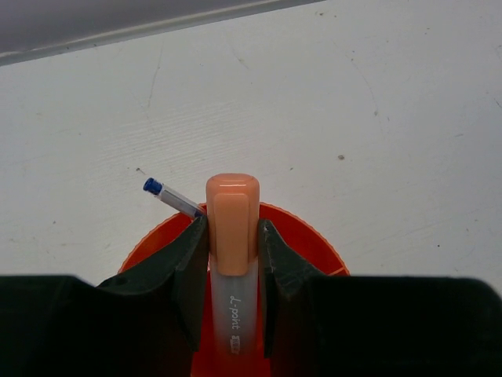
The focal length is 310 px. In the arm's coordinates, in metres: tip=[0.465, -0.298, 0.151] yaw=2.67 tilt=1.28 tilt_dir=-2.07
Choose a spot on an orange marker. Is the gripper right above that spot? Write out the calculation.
Orange marker: pixel (232, 194)
Going straight down, the gripper lands at: (234, 226)
Offset right in the picture ≈ -0.002 m
Offset up in the picture ≈ 0.007 m
Picture right, in the arm's axes = (cos(yaw), sin(yaw)) = (cos(2.67), sin(2.67)) = (-0.891, 0.454)
Picture up, in the arm's axes = (-sin(yaw), cos(yaw)) = (-0.454, -0.891)
Move = offset right · picture right + offset up · picture up = -0.002 · (-0.891, 0.454) + 0.007 · (-0.454, -0.891) = (-0.001, -0.007) m
New position = tip + move = (0.465, -0.298) + (-0.001, -0.007) = (0.464, -0.305) m
Length of the move = √((-0.001)² + (-0.007)²) = 0.007 m
Lined up (within 0.02 m)? 0.007 < 0.02, so yes
